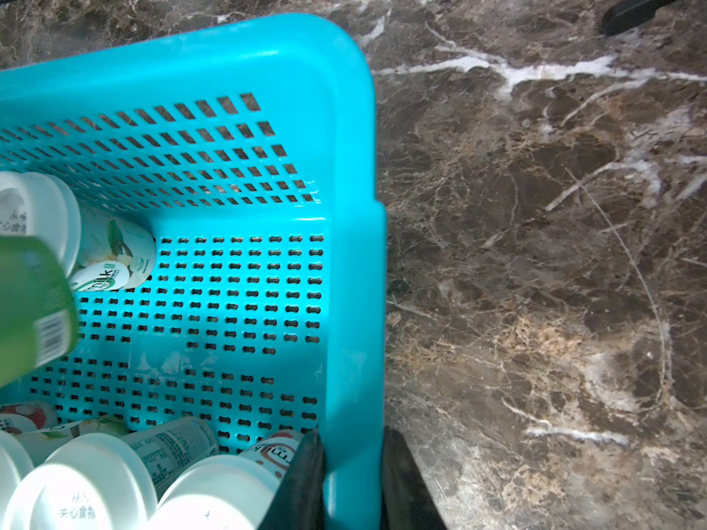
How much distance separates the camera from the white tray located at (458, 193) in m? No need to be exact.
I can't see the white tray here.
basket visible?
Yep
